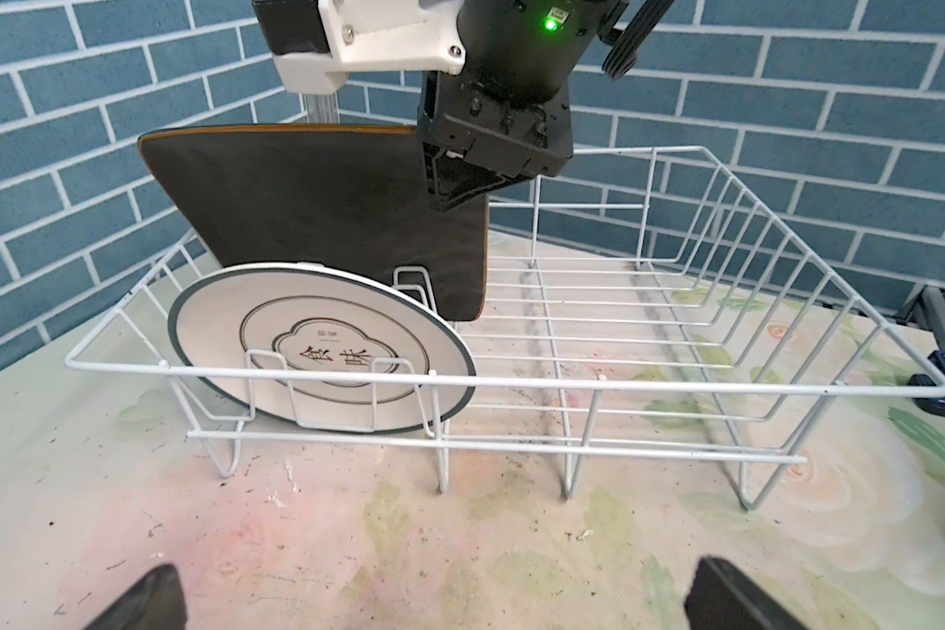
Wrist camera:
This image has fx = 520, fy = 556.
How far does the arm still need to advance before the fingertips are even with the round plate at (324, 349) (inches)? Around 8.0 inches
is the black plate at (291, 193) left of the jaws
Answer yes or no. Yes
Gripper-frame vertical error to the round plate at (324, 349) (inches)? 3.4 inches down
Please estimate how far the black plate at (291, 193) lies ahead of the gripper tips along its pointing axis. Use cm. Around 23.7 centimetres
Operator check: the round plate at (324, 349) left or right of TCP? Left
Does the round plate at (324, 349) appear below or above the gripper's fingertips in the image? Above
